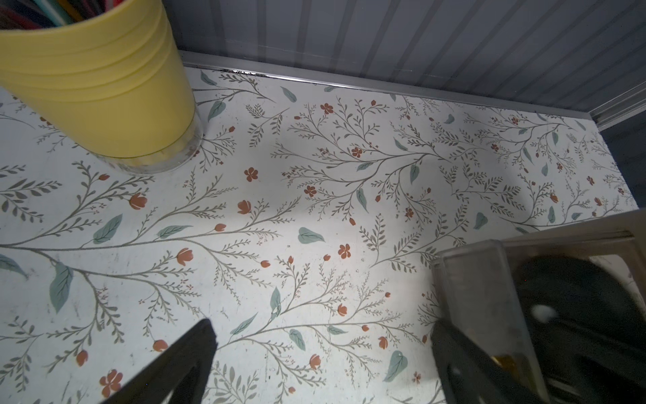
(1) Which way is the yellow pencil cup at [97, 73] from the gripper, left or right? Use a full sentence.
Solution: To grasp the yellow pencil cup at [97, 73], the jaws have to slide left.
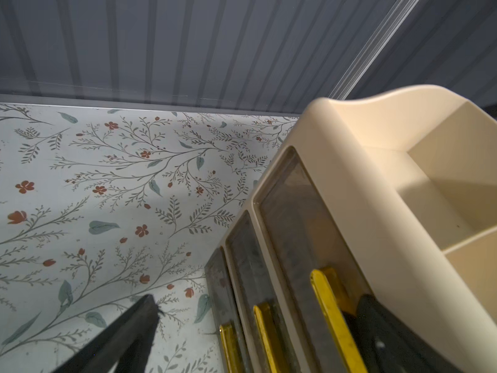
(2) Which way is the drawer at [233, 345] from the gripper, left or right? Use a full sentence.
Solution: To grasp the drawer at [233, 345], the jaws have to slide left.
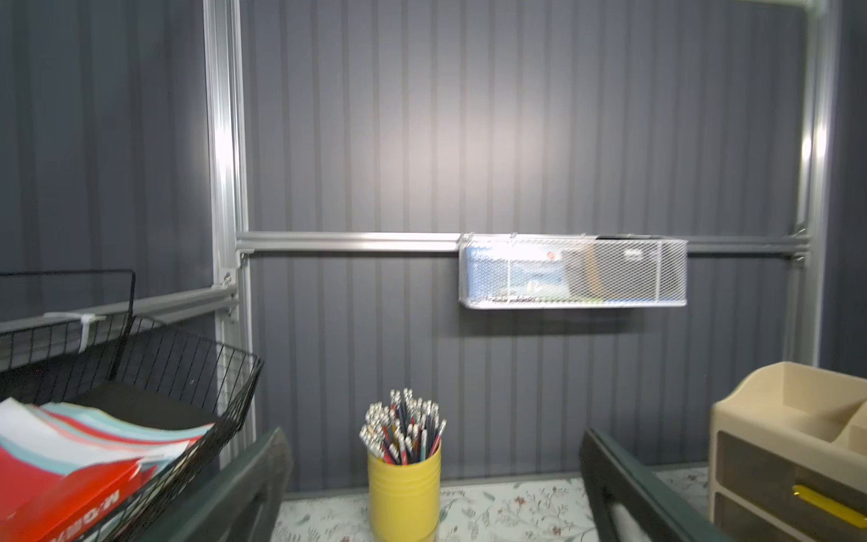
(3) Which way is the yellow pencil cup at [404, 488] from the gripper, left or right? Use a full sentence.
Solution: To grasp the yellow pencil cup at [404, 488], the jaws have to slide left.
